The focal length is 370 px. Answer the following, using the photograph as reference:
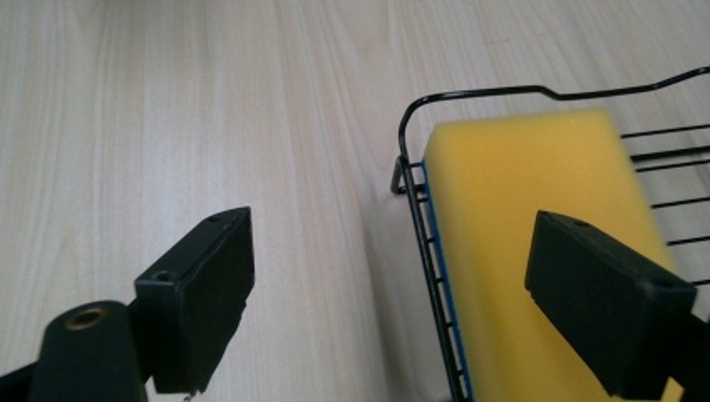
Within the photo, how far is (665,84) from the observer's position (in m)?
0.23

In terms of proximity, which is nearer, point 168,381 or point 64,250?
point 168,381

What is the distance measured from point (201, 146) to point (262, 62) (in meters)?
0.07

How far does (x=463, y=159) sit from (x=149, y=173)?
0.17m

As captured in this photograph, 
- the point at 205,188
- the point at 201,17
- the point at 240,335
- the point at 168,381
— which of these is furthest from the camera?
the point at 201,17

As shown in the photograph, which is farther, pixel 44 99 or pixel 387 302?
pixel 44 99

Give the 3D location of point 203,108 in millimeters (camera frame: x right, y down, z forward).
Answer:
(-89, -55, 215)

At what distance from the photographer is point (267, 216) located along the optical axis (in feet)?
0.64

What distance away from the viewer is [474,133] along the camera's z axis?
5.45 inches

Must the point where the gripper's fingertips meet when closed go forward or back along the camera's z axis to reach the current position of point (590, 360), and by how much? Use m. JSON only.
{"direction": "back", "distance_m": 0.040}

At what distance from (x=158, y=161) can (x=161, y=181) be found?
0.01m

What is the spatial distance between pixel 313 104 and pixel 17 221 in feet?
0.55

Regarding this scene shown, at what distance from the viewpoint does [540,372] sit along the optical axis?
4.35 inches

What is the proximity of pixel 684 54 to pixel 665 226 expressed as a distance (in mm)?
127

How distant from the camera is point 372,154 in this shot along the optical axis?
207 mm

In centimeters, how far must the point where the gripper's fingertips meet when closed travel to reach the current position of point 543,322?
6.1

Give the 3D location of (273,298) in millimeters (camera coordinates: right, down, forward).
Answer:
(-40, 48, 179)

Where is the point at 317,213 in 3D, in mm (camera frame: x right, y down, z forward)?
(-20, 7, 195)

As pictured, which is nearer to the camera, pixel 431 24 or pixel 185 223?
pixel 185 223

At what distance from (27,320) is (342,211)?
159mm

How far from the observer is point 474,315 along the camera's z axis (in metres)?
0.12

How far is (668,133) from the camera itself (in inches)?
8.57

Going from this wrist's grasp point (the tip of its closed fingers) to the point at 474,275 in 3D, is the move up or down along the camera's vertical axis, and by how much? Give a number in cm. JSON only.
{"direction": "down", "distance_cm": 1.9}

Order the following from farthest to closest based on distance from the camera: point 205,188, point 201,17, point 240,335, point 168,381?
1. point 201,17
2. point 205,188
3. point 240,335
4. point 168,381

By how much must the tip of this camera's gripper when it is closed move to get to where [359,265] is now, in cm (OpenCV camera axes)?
(-0.6, 2.7, 7.4)

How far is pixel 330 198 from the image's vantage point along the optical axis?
19.8 centimetres

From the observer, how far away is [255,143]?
0.21 meters
